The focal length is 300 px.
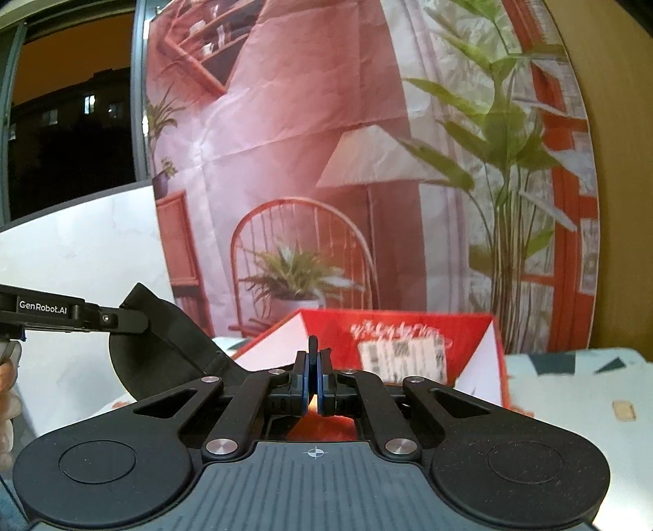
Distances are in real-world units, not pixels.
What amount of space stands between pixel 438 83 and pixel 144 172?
1311 millimetres

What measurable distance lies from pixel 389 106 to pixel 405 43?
16.4cm

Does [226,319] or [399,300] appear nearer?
[399,300]

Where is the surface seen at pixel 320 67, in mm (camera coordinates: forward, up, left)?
(577, 507, -14)

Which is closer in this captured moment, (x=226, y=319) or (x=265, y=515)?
(x=265, y=515)

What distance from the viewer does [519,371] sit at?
1.405 feet

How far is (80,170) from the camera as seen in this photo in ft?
3.475

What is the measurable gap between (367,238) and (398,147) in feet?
0.700

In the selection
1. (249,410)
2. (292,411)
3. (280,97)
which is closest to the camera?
(249,410)

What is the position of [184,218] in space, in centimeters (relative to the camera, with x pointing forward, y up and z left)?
(90.5, 21.6, 42.3)

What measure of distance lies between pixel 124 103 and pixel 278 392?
5.573ft

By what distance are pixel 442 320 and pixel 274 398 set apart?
1.176 ft

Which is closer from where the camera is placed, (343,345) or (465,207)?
(343,345)

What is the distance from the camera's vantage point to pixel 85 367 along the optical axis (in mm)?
1017

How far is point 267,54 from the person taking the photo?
0.617 metres

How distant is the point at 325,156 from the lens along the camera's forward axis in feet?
2.113

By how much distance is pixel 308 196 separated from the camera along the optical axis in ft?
2.280

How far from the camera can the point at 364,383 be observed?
3.61 inches

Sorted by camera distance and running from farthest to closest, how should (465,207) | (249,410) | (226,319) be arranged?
(226,319)
(465,207)
(249,410)

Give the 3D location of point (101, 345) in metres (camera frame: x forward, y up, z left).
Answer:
(1.062, -0.262, 0.921)

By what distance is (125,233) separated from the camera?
3.559 feet

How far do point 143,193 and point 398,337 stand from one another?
1.179 m

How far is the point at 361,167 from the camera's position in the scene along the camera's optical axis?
0.617 m
